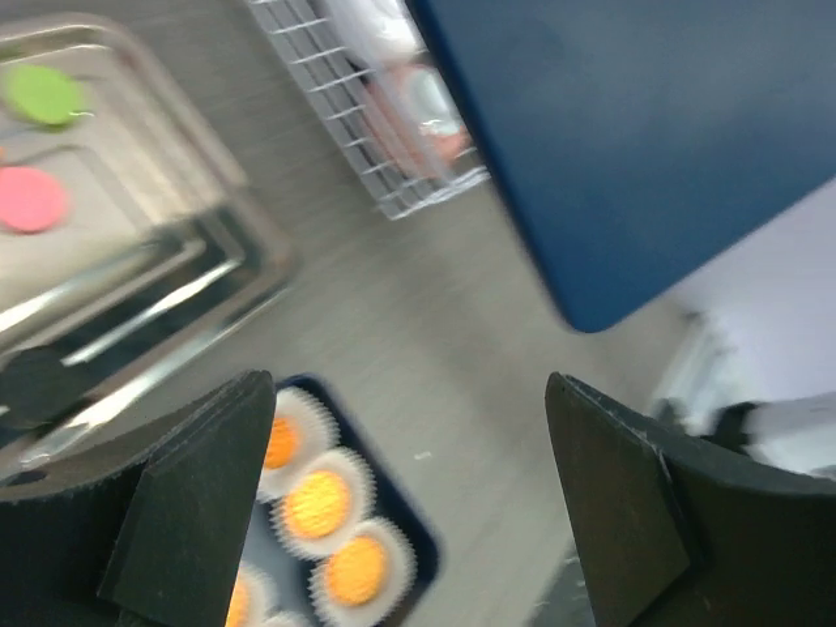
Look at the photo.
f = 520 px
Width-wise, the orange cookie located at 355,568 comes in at 4.9 cm.
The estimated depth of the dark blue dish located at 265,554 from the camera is 35.7 cm.
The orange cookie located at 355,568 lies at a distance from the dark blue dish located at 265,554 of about 7.0 cm.
